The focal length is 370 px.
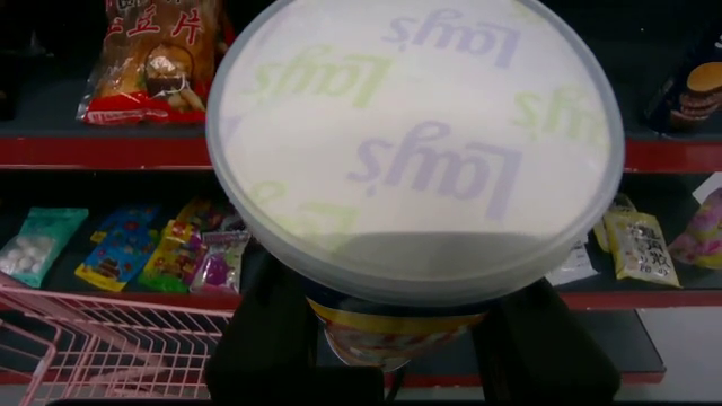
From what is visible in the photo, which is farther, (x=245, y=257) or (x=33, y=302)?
(x=245, y=257)

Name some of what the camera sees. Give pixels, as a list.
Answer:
- white plastic lid (415, 147)

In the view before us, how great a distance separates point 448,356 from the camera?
1068 millimetres

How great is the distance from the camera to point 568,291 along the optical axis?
77.6 centimetres

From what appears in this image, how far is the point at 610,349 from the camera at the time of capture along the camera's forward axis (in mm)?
1130

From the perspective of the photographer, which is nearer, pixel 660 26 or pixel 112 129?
pixel 112 129

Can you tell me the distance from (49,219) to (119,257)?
0.255 metres

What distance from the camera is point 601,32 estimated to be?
649 mm

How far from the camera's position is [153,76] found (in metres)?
0.451

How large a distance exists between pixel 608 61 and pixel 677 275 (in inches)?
21.40

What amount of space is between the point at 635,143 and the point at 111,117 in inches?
26.28

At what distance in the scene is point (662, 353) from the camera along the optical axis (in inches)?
49.41

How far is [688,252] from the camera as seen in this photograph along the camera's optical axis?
2.708 ft

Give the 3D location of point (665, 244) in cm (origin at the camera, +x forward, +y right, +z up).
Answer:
(85.2, 69.3, -7.4)

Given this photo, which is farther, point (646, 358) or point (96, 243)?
point (646, 358)

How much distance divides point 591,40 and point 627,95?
16.6 cm

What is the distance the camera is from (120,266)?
760 millimetres

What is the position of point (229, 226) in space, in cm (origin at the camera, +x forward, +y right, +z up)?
(85.4, -32.2, -3.4)
